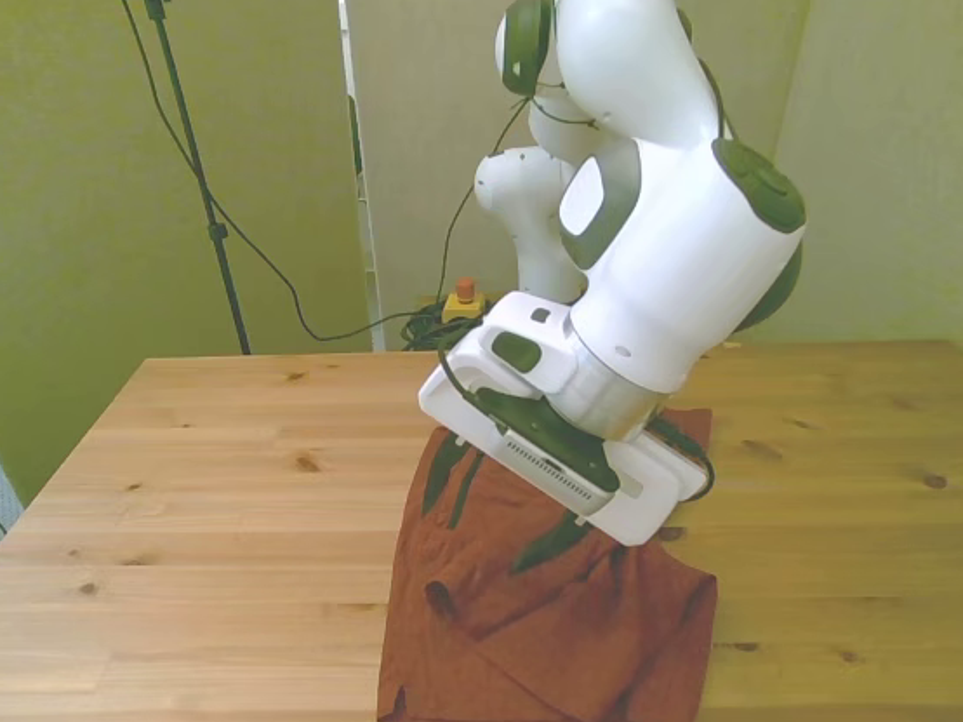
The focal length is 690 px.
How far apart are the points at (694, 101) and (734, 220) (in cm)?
26.6
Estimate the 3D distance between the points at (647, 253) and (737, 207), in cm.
5.1
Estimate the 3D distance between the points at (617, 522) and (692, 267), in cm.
20.3
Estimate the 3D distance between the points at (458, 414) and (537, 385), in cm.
7.7
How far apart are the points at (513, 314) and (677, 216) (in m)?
0.127
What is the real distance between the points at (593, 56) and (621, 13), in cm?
3.7
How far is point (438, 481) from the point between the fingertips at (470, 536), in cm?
6.5
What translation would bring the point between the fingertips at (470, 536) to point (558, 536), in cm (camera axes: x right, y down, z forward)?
6.7, -0.9, -4.5
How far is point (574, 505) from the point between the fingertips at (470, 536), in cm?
11.0
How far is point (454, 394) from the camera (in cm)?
49.1
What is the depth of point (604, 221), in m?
0.424
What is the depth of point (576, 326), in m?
0.429
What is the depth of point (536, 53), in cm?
72.1
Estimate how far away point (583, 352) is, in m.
0.423
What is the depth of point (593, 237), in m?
0.431
